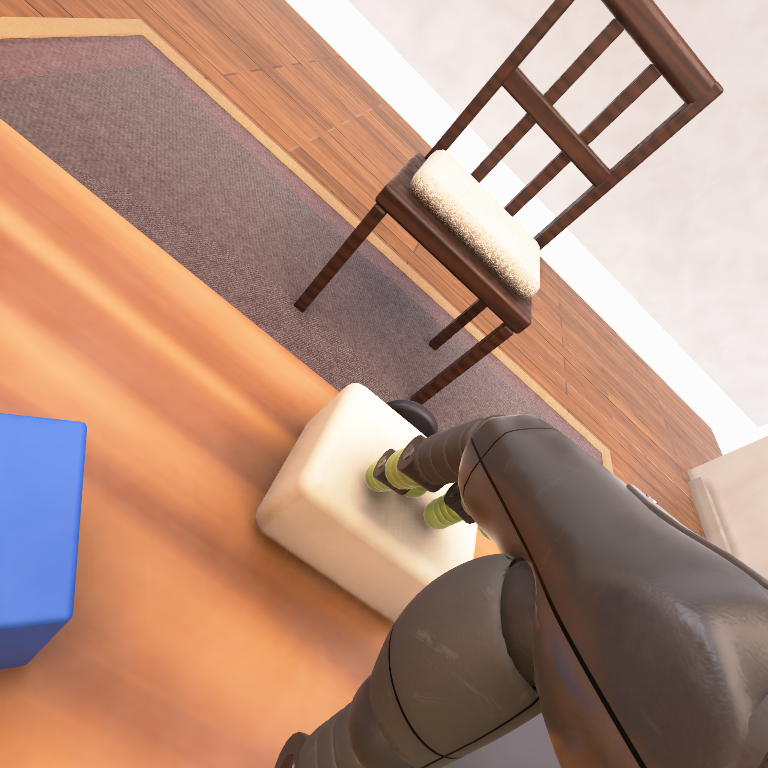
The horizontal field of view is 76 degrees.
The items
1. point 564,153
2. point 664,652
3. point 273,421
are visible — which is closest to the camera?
point 664,652

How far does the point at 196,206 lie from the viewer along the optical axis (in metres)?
1.525

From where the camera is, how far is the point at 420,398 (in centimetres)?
165.1

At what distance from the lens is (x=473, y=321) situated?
8.016ft

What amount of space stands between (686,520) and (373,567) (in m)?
3.187

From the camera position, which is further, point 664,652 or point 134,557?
point 134,557

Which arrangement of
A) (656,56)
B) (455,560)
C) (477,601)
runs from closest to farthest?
(477,601) < (455,560) < (656,56)

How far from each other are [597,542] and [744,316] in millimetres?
6708

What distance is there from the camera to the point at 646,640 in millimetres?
67

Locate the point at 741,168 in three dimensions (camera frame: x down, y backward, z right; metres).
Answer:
(-2.053, -4.673, 3.405)

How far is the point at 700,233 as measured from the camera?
199.81 inches

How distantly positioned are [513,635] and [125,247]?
281mm

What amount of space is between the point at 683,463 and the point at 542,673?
12.769ft

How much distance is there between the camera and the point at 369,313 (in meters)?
1.820

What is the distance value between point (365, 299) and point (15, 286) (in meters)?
1.659

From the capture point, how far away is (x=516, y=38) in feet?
14.845

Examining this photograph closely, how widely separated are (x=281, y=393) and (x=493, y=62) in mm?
5461

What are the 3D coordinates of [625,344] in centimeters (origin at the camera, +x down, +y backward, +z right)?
(-33.6, -416.8, 205.2)

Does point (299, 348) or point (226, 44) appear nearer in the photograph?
point (299, 348)

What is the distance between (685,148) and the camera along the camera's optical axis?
15.388ft

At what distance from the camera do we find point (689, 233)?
5100mm

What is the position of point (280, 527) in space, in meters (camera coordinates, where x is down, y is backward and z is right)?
(0.065, -0.221, -0.047)

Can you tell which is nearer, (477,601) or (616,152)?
(477,601)
